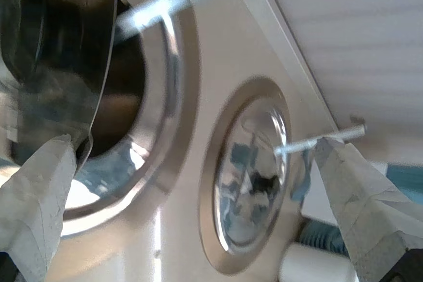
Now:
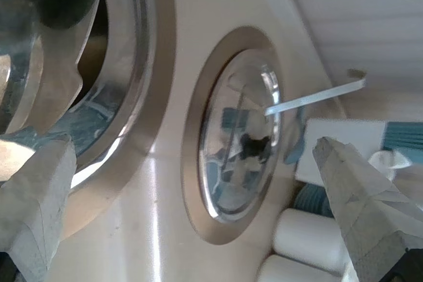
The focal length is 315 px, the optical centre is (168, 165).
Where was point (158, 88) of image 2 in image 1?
[183, 132]
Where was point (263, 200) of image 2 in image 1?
[270, 235]
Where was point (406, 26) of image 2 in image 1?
[402, 80]
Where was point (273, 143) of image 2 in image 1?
[280, 181]
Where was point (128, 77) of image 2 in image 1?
[158, 123]
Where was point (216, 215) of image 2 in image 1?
[226, 247]
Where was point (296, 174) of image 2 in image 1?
[301, 211]
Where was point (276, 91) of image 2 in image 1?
[284, 133]
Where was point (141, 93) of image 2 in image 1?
[169, 136]
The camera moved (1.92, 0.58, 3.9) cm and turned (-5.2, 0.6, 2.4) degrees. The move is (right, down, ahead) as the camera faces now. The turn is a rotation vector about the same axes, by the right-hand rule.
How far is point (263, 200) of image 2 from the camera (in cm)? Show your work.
Match in image 1: (270, 235)
Lens distortion: small
Corrected for the turn = (270, 235) rotated by (5.2, -0.6, -2.4) degrees = (267, 201)
Parallax in x = 267 - 263 = 4 px, too small to triangulate
Depth by eye ≈ 57.5 cm
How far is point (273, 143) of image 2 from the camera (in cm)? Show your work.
Match in image 1: (280, 181)
Lens distortion: small
Corrected for the turn = (280, 181) rotated by (5.2, -0.6, -2.4) degrees = (276, 148)
Parallax in y = 148 - 143 = 5 px, too small to triangulate
Depth by eye ≈ 54.8 cm
